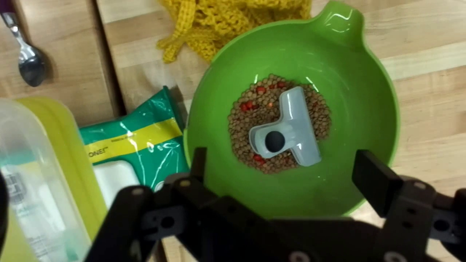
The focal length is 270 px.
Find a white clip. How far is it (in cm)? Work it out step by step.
Location: (291, 127)
Opposite edges: (249, 140), (311, 124)
Apparent size = √((311 − 249)² + (140 − 124)²) = 64 px
Actual size ≈ 7.1 cm
Depth = focal length × actual size ÷ apparent size = 270 × 7.1 ÷ 64 = 30.0 cm
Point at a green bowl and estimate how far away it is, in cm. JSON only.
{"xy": [367, 94], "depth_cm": 25.8}
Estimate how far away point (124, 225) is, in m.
0.088
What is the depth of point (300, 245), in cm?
7.3
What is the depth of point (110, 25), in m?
0.307
